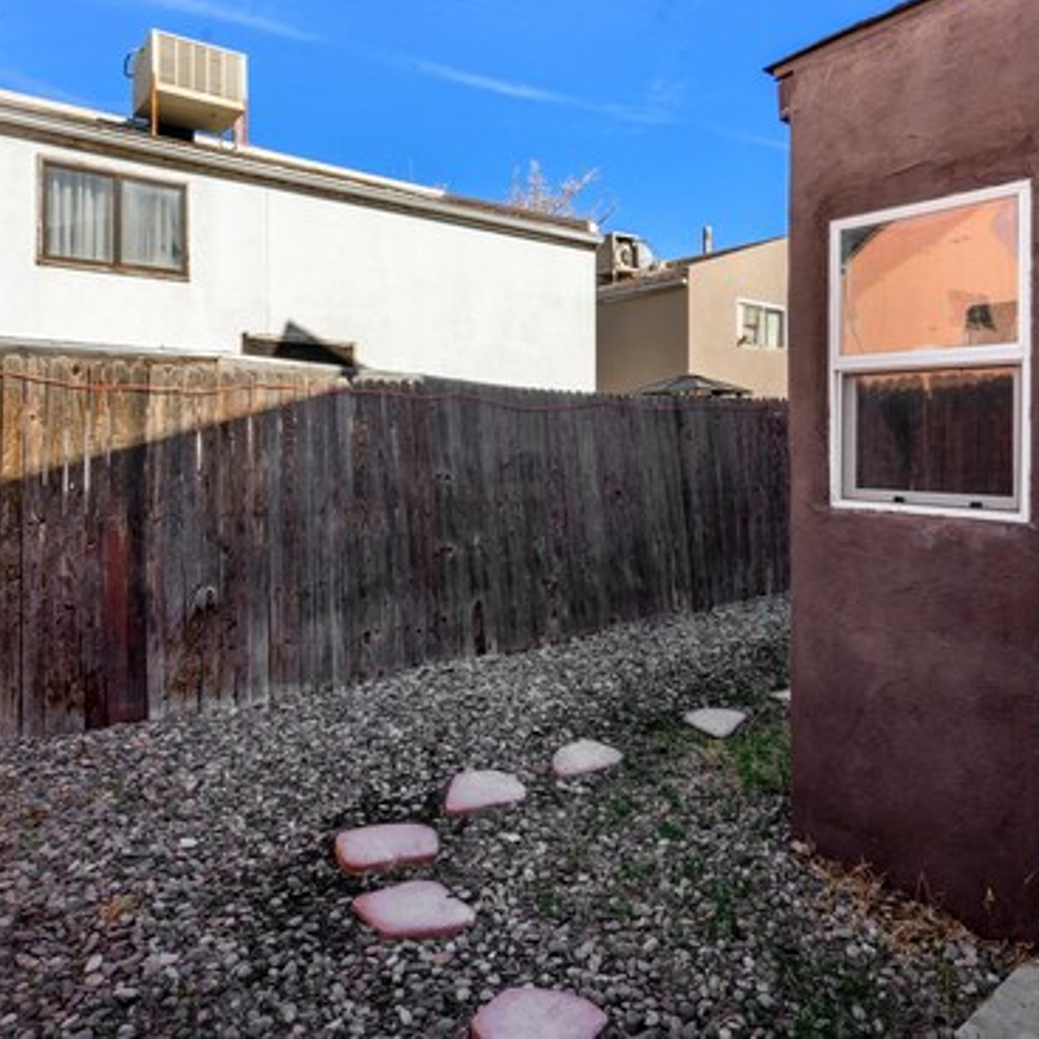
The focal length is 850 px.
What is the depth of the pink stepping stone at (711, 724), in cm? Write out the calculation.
Edge pixels: (683, 717), (745, 719)
Actual span ≈ 34.1 cm
Apparent span = √((745 − 683)² + (719 − 717)²) = 62 px
Distance from the camera = focal length × actual span ÷ apparent span = 850 × 34.1 ÷ 62 = 467.5 cm
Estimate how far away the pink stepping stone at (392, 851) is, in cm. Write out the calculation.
Edge pixels: (333, 853), (439, 839)
Actual span ≈ 39.9 cm
Apparent span = √((439 − 333)² + (853 − 839)²) = 107 px
Distance from the camera = focal length × actual span ÷ apparent span = 850 × 39.9 ÷ 107 = 317.0 cm
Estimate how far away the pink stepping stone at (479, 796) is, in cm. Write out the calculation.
Edge pixels: (442, 806), (525, 787)
Actual span ≈ 37.1 cm
Apparent span = √((525 − 442)² + (806 − 787)²) = 85 px
Distance from the camera = focal length × actual span ÷ apparent span = 850 × 37.1 ÷ 85 = 371.0 cm
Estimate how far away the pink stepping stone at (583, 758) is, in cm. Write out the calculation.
Edge pixels: (551, 769), (622, 753)
Actual span ≈ 34.7 cm
Apparent span = √((622 − 551)² + (769 − 753)²) = 73 px
Distance from the camera = focal length × actual span ÷ apparent span = 850 × 34.7 ÷ 73 = 404.0 cm
